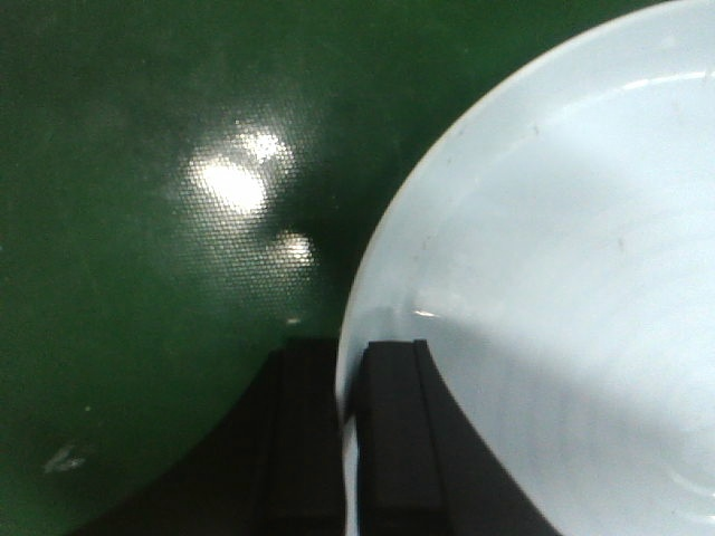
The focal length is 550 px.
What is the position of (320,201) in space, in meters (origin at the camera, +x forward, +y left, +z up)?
(0.135, 0.006, 0.010)

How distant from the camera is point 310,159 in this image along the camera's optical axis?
0.440 ft

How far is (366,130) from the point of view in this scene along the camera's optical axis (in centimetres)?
13.4

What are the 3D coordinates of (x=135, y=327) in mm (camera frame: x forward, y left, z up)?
(138, 52, -21)

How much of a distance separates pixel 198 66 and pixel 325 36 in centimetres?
3.2

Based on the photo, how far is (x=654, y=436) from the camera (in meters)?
0.14

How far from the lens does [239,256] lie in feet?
0.45

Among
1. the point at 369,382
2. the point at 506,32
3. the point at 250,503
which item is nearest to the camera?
the point at 250,503

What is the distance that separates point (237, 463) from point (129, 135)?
0.09 m

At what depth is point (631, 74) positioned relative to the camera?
0.416 ft

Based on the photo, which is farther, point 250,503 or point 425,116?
point 425,116

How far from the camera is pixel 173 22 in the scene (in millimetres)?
133

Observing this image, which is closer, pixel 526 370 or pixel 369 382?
pixel 369 382

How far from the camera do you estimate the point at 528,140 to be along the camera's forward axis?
0.429 ft

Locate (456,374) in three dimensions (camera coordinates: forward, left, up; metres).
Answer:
(0.139, -0.028, -0.033)

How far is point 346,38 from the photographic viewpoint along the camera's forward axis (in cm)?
13.3

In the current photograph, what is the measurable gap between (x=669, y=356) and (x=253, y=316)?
10.5 cm

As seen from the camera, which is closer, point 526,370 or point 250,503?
point 250,503

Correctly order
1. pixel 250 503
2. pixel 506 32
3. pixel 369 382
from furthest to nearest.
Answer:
pixel 506 32, pixel 369 382, pixel 250 503

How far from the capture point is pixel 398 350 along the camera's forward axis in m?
0.11

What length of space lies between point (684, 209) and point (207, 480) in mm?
123

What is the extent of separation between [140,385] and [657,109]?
5.58 inches

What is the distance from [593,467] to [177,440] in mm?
107
